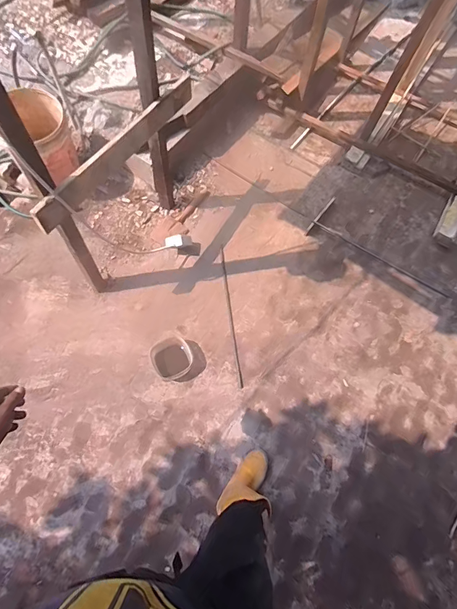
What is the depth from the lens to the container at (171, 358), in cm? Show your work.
Edges: (172, 336), (172, 381)
Physical span across the line of sight ≈ 18.2 cm
Span in the image = 381 − 336 = 45 px
Focal length ≈ 350 px
Distance = focal length × physical span / span in the image = 350 × 18.2 / 45 = 141.6 cm
